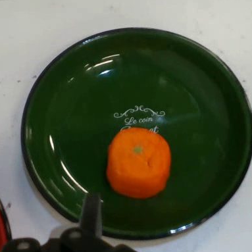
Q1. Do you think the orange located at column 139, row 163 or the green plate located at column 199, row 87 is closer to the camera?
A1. orange

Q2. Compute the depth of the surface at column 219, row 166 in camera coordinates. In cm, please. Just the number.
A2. 39.3

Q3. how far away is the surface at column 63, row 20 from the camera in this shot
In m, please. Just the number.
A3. 0.485

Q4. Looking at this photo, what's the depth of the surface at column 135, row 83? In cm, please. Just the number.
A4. 44.1

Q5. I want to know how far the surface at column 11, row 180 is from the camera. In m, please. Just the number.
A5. 0.396

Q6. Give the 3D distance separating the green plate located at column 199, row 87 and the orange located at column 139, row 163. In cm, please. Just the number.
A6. 12.8

